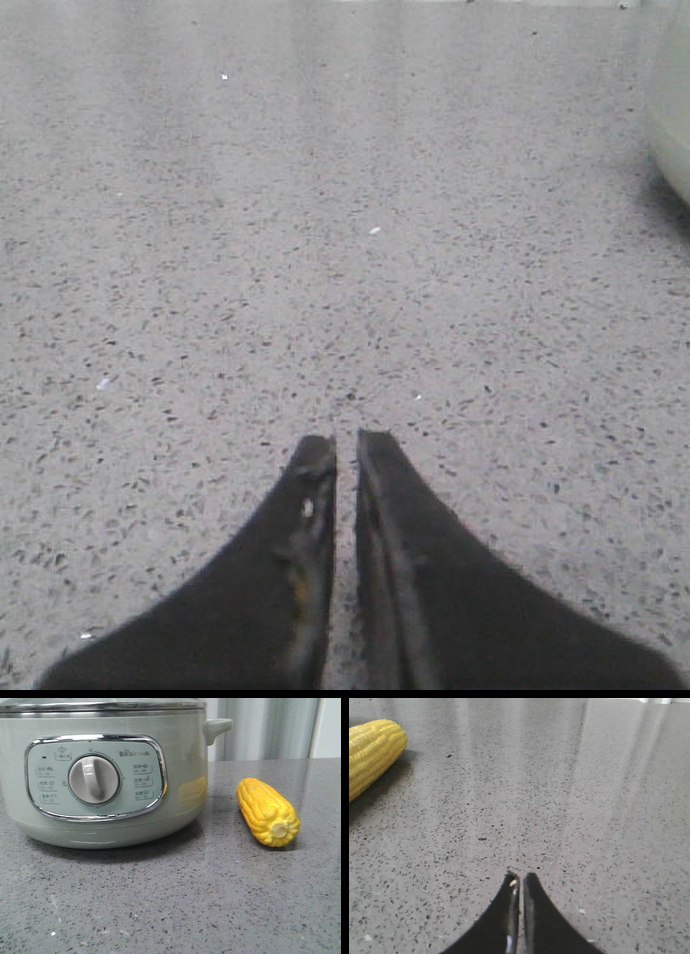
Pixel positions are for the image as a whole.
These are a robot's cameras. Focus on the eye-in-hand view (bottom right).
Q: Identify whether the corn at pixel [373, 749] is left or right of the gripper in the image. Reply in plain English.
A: The corn at pixel [373, 749] lies to the gripper's left.
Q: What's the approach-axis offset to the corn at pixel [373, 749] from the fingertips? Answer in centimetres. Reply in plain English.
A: Along the tool axis, the corn at pixel [373, 749] sits beyond the tool tip by 15 centimetres.
